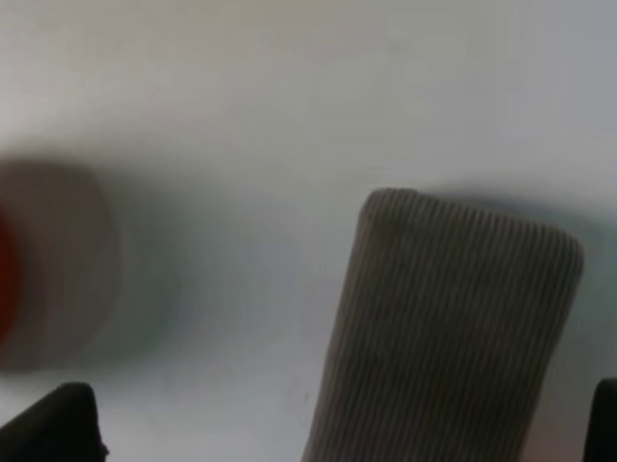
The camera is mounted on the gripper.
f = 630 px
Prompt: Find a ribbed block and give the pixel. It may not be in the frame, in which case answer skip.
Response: (455, 333)

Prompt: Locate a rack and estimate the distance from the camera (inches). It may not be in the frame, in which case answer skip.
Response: skip

